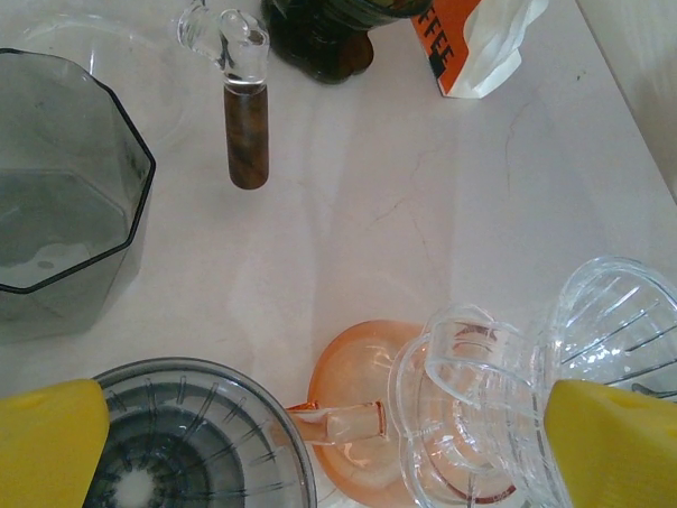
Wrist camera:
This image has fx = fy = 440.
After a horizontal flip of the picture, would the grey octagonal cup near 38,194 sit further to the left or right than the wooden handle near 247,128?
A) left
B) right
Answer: B) right
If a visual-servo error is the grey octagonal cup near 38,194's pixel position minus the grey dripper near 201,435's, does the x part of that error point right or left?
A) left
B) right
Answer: A) left
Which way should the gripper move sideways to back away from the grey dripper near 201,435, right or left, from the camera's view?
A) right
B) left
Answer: A) right
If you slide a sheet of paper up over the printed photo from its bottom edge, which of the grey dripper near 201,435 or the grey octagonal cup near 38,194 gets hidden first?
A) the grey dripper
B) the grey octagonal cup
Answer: A) the grey dripper
